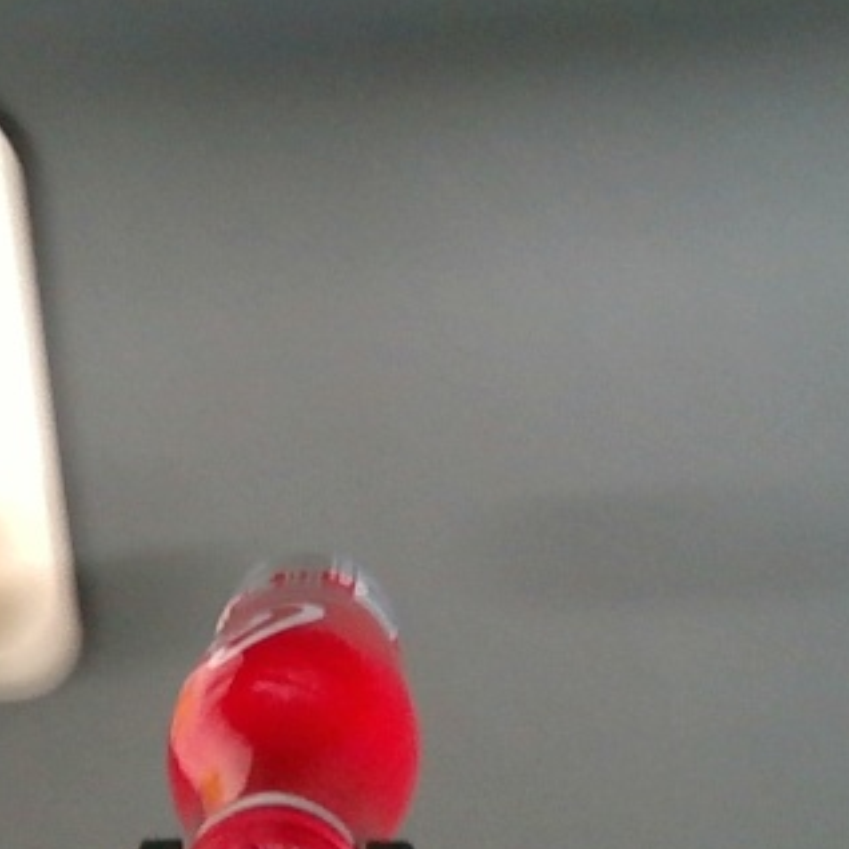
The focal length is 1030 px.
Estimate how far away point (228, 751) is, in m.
0.173
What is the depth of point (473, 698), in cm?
49.4
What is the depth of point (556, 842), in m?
0.518
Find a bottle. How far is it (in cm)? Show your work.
Pixel: (292, 730)
Endpoints: (174, 796), (409, 796)
Span in pixels = 409 - 174 = 235 px
Real span ≈ 4.3 cm
Distance = focal length × real span / span in pixels = 1030 × 4.3 / 235 = 18.8 cm
